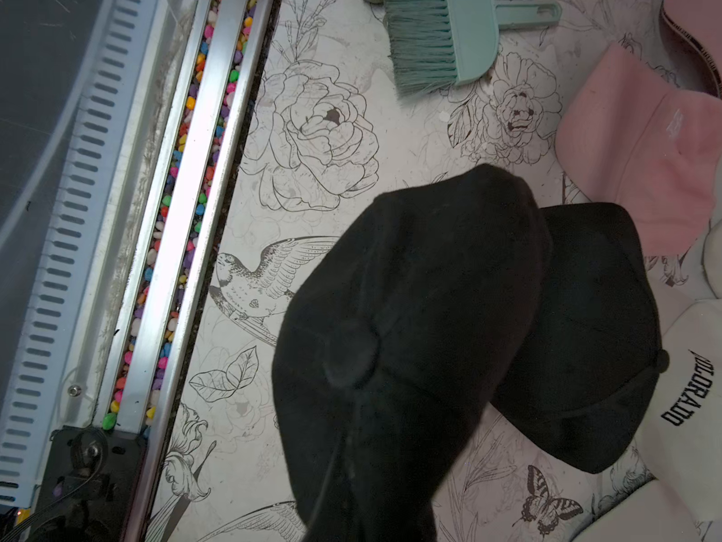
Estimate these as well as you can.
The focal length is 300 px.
Need to know the nearer one: the surface at (276, 313) or the surface at (626, 511).
Answer:
The surface at (276, 313).
Need to know the nearer one: the surface at (78, 365) or the surface at (417, 509).
Answer:
The surface at (417, 509).
Need to know the nearer one: the surface at (641, 479) or the surface at (607, 100).
Answer:
The surface at (607, 100).
Give me the range from the camera to the surface at (196, 341).
Answer:
28.8 cm.
Please compute the straight-line distance between the surface at (196, 341) and the surface at (626, 511).
Answer:
50.5 cm.
I'd like to know the distance between the surface at (641, 479) and the surface at (607, 100).
Answer:
41.5 cm.
Roughly how far is the surface at (276, 313) from the surface at (78, 365) in the actual scene?
Answer:
17.3 cm.
